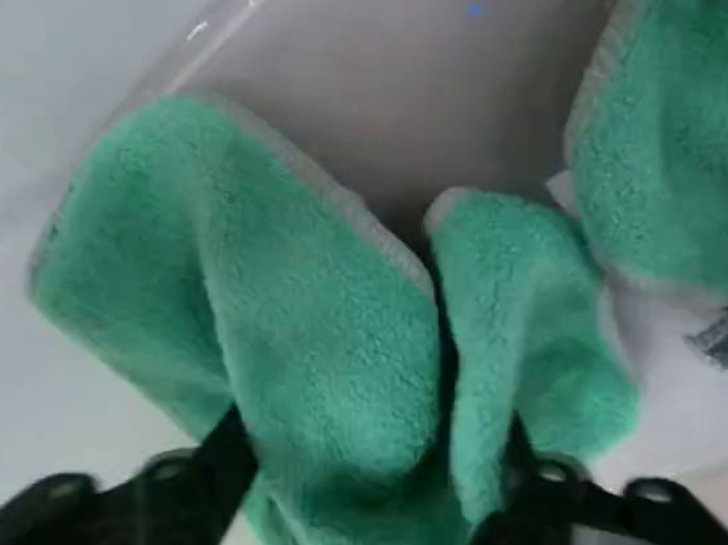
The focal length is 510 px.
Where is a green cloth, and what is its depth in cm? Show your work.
Location: (208, 261)
Endpoints: (151, 105), (496, 473)
Span in the image = sqrt((496 - 151)^2 + (473 - 105)^2) = 504 px
True span: about 11.9 cm
Distance from the camera = focal length * true span / span in the image = 510 * 11.9 / 504 = 12.0 cm
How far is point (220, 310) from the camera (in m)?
0.12
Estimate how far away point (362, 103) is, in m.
0.14
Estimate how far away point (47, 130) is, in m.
0.16
